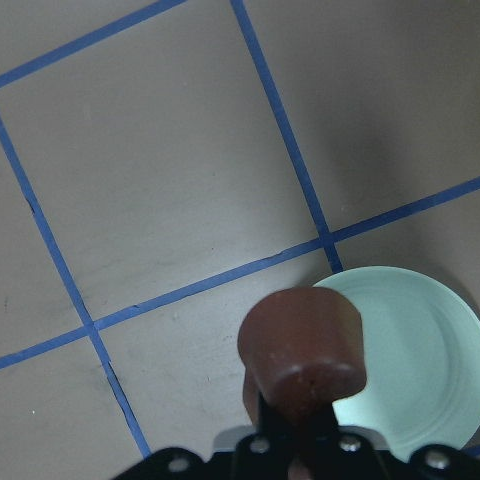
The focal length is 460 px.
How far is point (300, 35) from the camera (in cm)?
38.9
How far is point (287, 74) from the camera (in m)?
0.395
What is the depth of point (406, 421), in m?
0.431
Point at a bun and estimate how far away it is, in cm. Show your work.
Position in the image: (303, 345)
Endpoints: (294, 287), (308, 415)
Apparent size = √((308 − 294)² + (415 − 287)²) = 129 px
True size ≈ 4.2 cm
Distance from the camera = focal length × true size / apparent size = 460 × 4.2 / 129 = 15.0 cm
